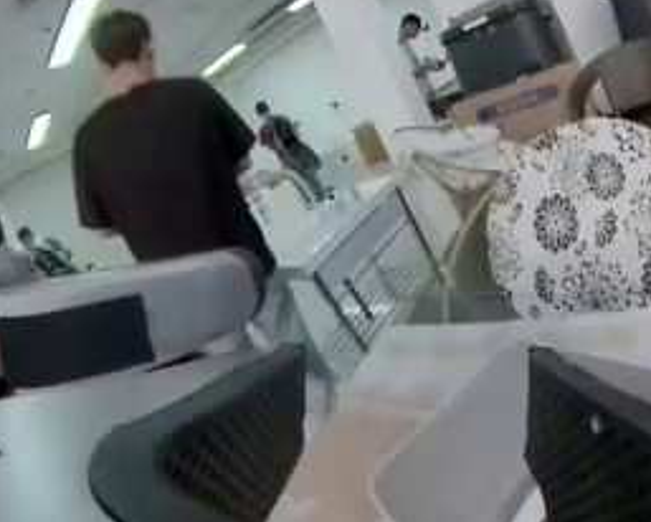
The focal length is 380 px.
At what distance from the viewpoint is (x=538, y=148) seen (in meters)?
0.573

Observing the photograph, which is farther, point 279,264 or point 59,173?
point 59,173

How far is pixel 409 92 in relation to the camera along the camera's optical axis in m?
1.731

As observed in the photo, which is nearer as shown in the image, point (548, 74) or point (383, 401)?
point (383, 401)

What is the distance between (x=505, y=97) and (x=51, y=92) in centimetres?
432.9

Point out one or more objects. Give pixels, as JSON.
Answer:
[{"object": "tray", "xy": [431, 497]}]

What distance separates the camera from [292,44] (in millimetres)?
4505

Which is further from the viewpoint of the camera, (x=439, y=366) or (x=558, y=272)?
(x=558, y=272)

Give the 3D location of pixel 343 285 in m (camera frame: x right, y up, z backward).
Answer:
(0.071, -0.100, -1.607)

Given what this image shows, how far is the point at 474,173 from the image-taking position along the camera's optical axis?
46.19 inches

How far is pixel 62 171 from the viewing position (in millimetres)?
4848

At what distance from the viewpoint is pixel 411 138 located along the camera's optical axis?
1334mm

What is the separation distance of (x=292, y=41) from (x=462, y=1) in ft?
10.388

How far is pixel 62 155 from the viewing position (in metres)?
4.820

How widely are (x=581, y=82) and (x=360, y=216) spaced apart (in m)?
1.085

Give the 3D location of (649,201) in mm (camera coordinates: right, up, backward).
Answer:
(503, 69, -463)

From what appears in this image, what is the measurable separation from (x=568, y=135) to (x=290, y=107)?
4909 mm

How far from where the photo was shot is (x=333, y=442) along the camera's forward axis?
0.462 metres
